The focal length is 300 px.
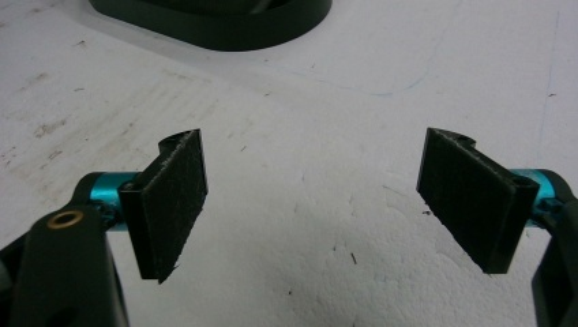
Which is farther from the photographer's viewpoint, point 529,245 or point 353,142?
point 353,142

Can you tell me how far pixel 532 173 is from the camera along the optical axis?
0.265 feet

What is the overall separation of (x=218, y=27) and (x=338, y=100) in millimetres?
113

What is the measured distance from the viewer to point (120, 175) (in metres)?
0.083

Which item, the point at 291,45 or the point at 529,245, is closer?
the point at 529,245

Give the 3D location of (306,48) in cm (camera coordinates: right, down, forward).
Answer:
(1.5, -9.3, 23.6)

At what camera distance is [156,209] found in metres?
0.076

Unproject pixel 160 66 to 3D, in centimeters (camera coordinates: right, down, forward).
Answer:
(-10.4, -8.0, 24.0)

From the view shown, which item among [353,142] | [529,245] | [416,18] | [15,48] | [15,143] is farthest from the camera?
[15,48]

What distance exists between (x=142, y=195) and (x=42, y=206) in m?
0.141

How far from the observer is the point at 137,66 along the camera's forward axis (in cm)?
24.3

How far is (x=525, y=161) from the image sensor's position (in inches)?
6.13

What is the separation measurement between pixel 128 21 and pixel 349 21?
0.213 meters

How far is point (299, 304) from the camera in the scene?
0.125m

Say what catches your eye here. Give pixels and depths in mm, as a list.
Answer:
- white mat (327,123): 186 mm

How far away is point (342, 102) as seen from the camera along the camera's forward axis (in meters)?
0.196

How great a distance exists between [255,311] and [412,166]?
0.354 ft

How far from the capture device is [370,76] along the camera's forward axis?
209 millimetres
